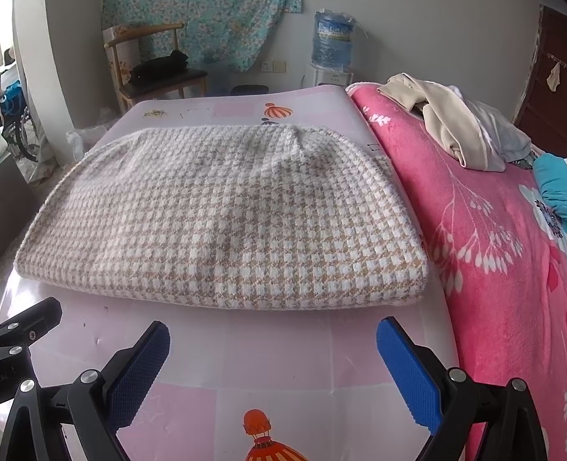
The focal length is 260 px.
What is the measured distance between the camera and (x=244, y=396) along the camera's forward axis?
17.9 cm

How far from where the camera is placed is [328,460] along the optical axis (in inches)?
5.66

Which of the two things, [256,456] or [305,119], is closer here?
[256,456]

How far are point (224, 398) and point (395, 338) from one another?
0.158m

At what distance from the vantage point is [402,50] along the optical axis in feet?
4.623

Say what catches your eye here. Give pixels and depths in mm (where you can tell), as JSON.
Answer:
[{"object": "beige-and-white houndstooth garment", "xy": [232, 217], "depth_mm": 226}, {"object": "pink floral blanket", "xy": [504, 246]}, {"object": "pink patterned mat", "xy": [270, 364], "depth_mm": 200}]

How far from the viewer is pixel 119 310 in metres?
0.216

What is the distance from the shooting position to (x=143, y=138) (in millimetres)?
342

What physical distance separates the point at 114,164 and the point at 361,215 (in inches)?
13.36

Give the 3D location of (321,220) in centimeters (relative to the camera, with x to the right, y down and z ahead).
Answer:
(3.6, -1.0, 24.3)

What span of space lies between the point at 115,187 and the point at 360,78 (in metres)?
1.886

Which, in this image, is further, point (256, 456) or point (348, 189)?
point (348, 189)

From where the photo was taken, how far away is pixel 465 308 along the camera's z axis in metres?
0.226

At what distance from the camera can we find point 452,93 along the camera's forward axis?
455mm

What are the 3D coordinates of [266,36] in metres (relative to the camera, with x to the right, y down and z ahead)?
(-0.090, -1.279, 1.337)

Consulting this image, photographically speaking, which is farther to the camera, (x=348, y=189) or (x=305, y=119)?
(x=305, y=119)

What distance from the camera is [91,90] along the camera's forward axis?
1115 millimetres

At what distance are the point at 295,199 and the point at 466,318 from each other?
22.9 cm
